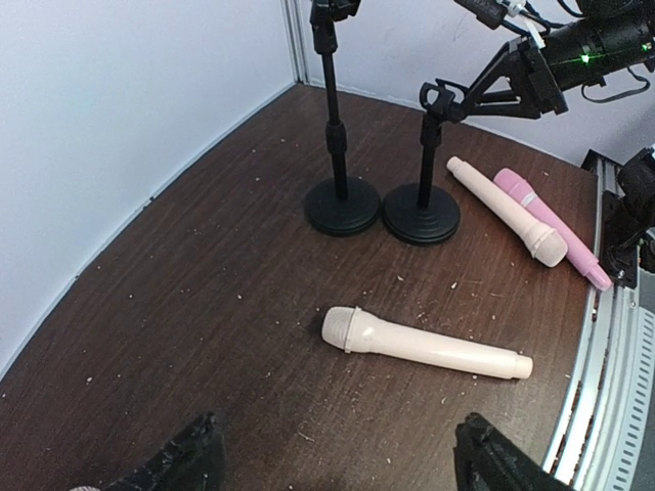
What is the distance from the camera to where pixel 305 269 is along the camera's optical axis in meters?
0.449

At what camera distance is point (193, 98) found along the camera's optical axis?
1.909 feet

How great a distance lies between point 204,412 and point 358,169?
42.8 cm

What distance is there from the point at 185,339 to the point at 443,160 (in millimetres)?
489

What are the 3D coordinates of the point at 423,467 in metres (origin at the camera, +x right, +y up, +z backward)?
(0.087, -0.213, -0.295)

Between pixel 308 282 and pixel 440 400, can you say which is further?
pixel 308 282

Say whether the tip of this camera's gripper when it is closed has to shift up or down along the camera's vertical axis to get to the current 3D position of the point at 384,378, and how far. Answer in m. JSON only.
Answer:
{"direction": "down", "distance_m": 0.081}

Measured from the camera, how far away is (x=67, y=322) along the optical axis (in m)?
0.427

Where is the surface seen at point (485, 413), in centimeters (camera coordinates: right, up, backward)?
(16.0, -16.9, -31.9)

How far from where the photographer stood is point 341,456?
0.310 meters

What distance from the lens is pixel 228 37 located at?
578mm

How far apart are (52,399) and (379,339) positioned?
0.471 m

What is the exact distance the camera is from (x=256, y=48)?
0.652 m

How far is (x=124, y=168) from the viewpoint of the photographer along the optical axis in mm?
517

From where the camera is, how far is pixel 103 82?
0.415 m

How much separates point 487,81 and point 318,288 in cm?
30.6

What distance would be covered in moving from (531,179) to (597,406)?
0.379 m

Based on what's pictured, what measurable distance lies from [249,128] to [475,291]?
54.0 centimetres

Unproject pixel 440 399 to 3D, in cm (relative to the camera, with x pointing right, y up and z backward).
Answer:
(11.1, -15.3, -33.5)

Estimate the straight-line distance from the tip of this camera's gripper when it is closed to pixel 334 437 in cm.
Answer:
26.6

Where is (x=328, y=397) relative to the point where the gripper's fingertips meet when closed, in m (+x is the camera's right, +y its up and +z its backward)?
(-0.010, -0.099, -0.256)

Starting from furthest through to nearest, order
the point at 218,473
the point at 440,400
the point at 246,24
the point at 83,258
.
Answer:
1. the point at 246,24
2. the point at 83,258
3. the point at 440,400
4. the point at 218,473

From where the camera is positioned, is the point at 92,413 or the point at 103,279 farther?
the point at 103,279

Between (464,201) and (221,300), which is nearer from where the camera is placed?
(221,300)

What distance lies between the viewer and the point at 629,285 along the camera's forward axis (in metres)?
0.372

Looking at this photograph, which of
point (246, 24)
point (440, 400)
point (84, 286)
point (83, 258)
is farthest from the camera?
point (246, 24)

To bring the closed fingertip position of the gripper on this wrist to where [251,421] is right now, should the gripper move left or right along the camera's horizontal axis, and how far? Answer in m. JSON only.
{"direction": "left", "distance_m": 0.093}
